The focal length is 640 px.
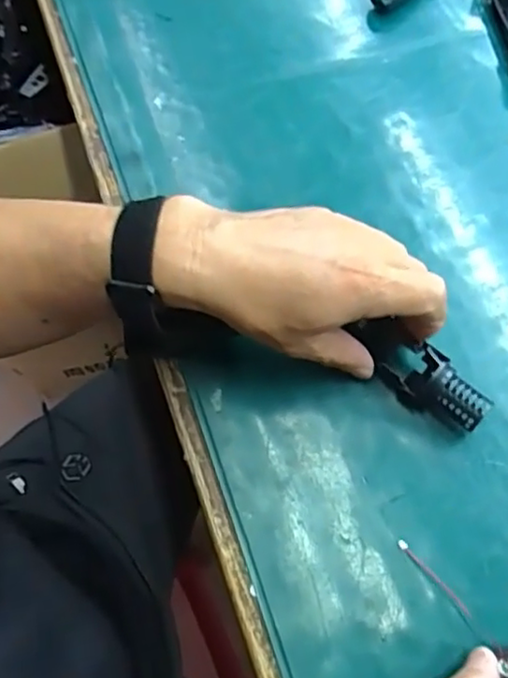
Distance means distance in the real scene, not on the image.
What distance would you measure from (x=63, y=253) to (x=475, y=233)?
0.885ft

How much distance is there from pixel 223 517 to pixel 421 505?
11.7cm

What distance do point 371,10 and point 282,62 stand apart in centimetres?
9.4

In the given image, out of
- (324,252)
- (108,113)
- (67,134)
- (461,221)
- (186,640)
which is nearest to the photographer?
(324,252)

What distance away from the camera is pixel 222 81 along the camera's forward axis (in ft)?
1.640

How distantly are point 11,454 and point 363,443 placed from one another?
36.5cm

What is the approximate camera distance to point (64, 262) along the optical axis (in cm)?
34.1

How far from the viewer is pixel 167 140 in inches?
18.95

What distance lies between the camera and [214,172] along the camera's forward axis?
0.465 m

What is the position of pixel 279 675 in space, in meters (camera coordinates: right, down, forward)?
(0.015, 0.181, 0.336)

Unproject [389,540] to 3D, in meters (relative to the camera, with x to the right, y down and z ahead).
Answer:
(0.079, 0.117, 0.357)

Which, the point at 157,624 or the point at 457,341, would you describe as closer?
the point at 457,341

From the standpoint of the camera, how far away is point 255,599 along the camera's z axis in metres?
0.350

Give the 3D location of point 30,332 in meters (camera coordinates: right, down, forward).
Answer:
(-0.122, -0.002, 0.379)

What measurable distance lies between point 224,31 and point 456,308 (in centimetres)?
28.5

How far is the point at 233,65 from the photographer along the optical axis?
0.505 metres

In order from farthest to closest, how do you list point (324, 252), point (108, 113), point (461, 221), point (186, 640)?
1. point (186, 640)
2. point (108, 113)
3. point (461, 221)
4. point (324, 252)

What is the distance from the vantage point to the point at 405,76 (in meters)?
0.495

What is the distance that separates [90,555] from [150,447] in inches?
4.86

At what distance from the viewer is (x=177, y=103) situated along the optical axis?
493 millimetres

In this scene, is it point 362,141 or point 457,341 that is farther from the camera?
point 362,141

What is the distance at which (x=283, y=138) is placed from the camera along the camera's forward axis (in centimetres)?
46.8

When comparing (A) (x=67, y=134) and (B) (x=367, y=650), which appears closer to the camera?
(B) (x=367, y=650)
